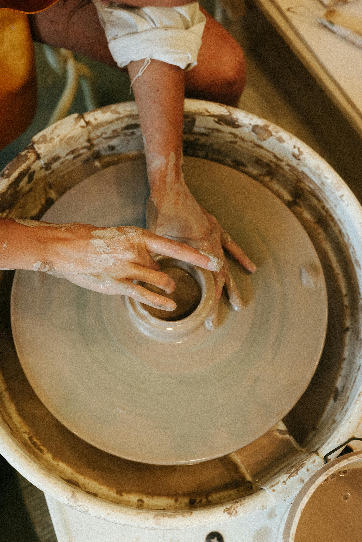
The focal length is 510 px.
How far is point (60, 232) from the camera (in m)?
0.456
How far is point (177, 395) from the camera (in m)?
0.479
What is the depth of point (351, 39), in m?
0.652
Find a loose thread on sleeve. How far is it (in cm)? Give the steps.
Position in the image: (141, 71)
Edge pixels: (129, 93), (149, 58)
Size in pixels = sqrt((149 - 129)**2 + (93 - 58)**2) = 40 px
Actual size ~ 4.0 cm
Distance from the camera = focal length * actual size / size in pixels = 510 * 4.0 / 40 = 51.0 cm
